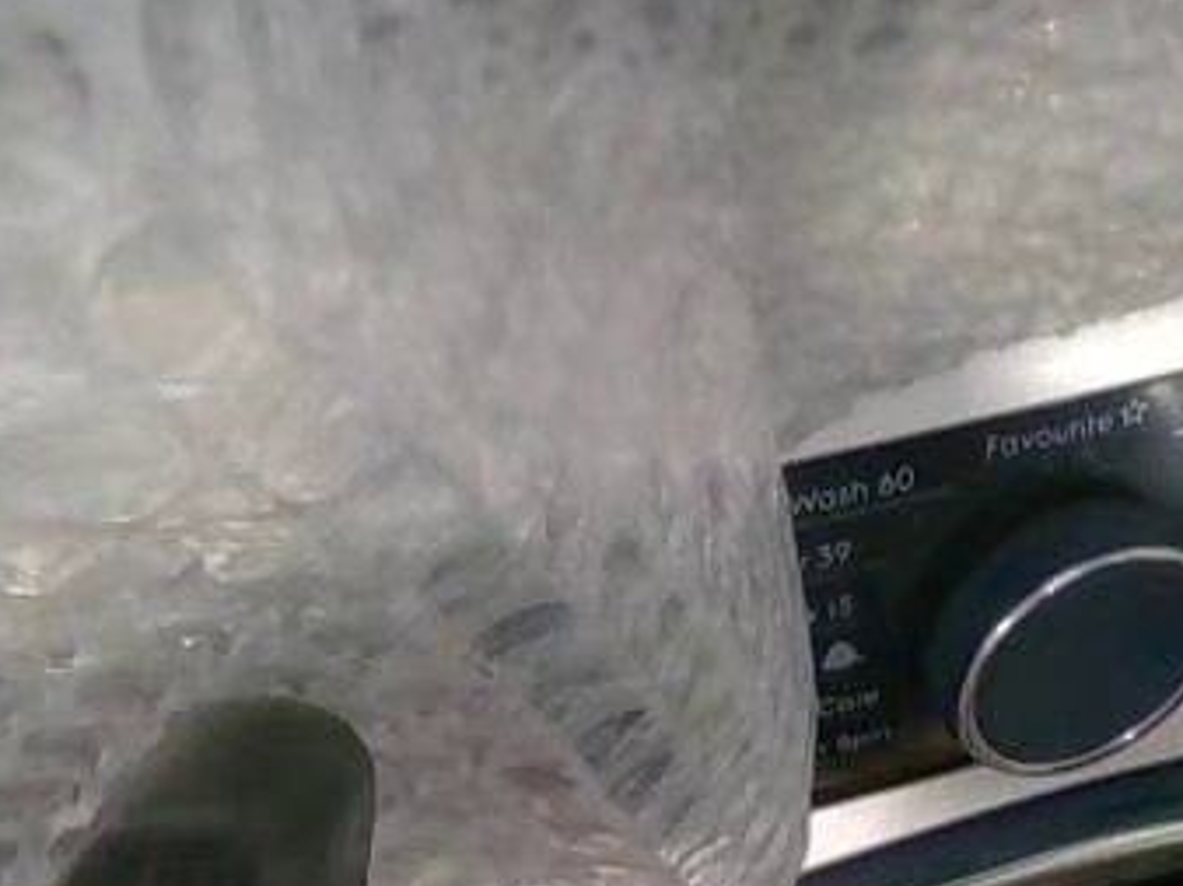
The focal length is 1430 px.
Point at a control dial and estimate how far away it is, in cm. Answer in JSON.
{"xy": [1086, 625], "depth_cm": 24.5}
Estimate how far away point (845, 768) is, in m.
0.273
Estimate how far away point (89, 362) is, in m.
0.087
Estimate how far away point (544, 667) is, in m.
0.126
